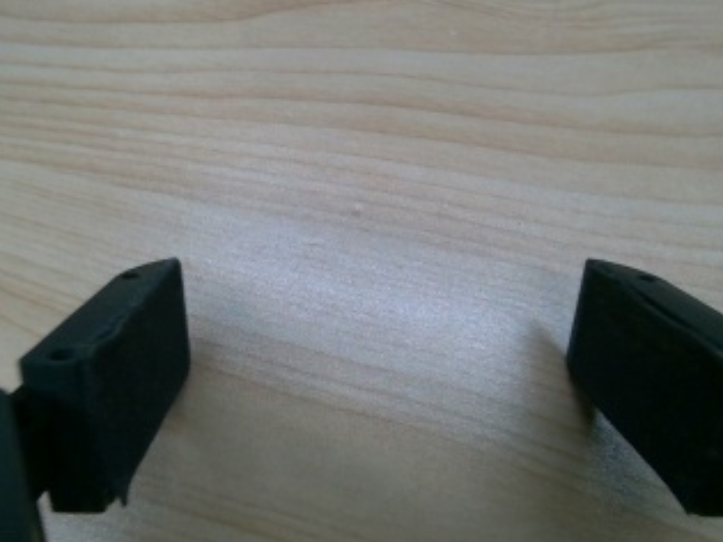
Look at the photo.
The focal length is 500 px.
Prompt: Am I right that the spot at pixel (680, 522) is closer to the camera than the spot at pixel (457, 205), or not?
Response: yes

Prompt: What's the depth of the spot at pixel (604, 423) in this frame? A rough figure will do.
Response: 99 mm

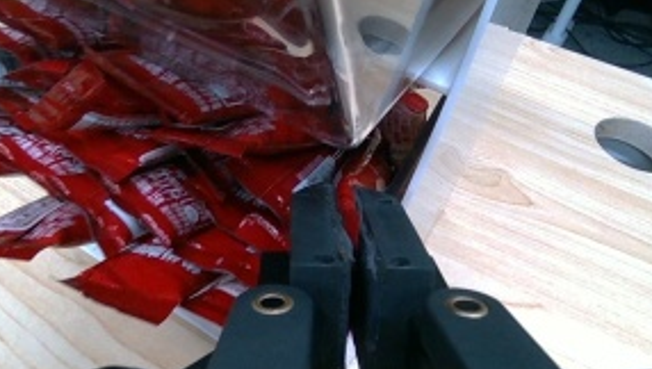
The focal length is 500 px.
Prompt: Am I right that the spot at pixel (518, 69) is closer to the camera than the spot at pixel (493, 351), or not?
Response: no

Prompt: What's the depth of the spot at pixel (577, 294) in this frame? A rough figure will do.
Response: 233 mm

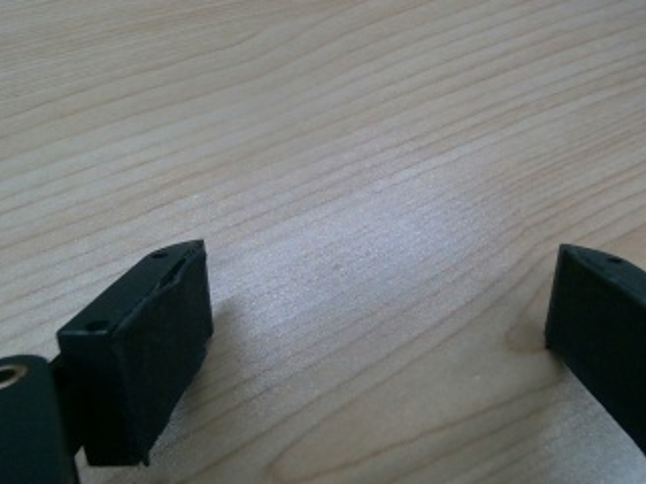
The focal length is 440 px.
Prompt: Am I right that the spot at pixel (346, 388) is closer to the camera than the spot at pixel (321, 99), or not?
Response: yes

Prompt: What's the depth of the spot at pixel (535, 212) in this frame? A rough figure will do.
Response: 120 mm

